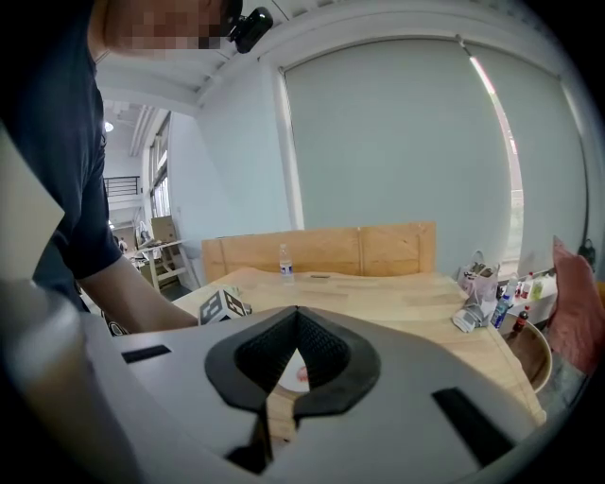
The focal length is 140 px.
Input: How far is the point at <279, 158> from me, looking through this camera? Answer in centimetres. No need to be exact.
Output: around 93 cm
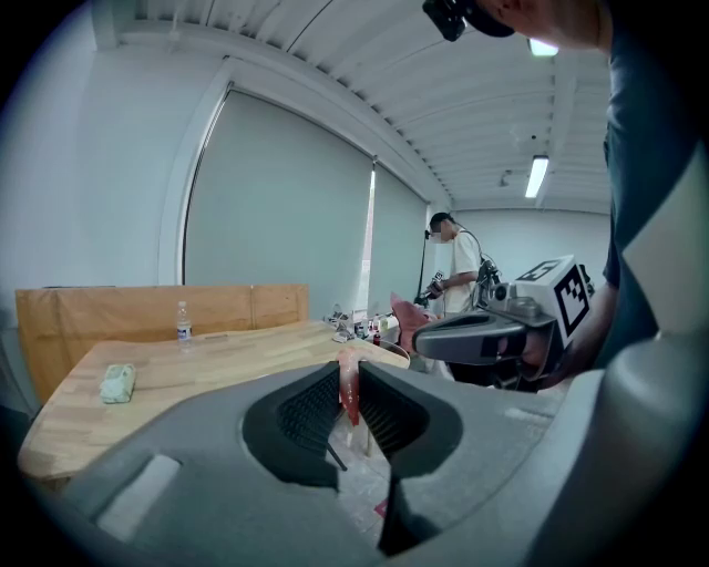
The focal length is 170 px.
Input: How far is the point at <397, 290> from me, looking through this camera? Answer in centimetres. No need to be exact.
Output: around 274 cm
